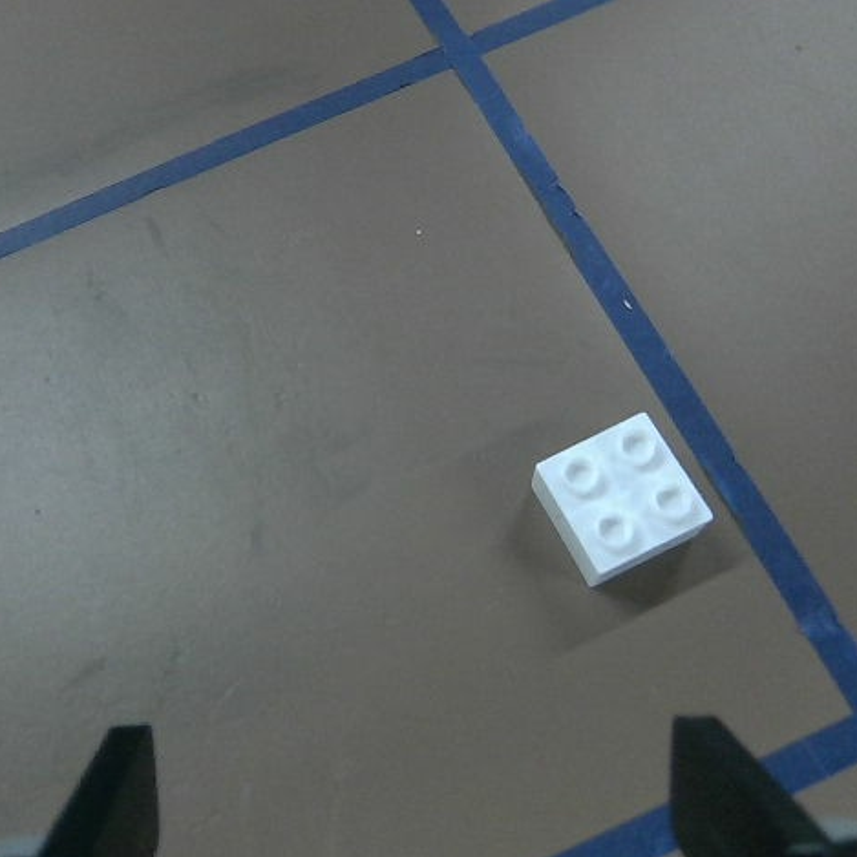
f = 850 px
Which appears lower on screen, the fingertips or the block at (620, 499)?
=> the fingertips
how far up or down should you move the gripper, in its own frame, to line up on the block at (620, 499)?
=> 36 millimeters up
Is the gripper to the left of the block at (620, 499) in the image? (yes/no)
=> yes
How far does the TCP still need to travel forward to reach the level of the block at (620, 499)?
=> 55 millimeters
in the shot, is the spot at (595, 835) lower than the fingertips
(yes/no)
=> yes
